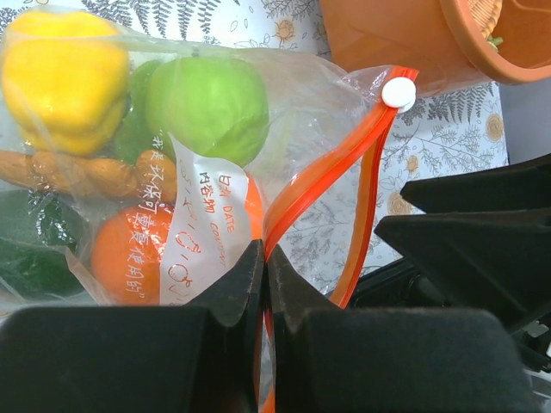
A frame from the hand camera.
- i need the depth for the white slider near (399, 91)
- 163 mm
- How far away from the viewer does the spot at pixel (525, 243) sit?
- 150 mm
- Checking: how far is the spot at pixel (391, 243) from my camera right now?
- 192 mm
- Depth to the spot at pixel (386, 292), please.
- 404 mm
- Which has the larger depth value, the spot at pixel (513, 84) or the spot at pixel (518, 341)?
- the spot at pixel (518, 341)
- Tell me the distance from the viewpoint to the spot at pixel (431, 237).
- 176 mm
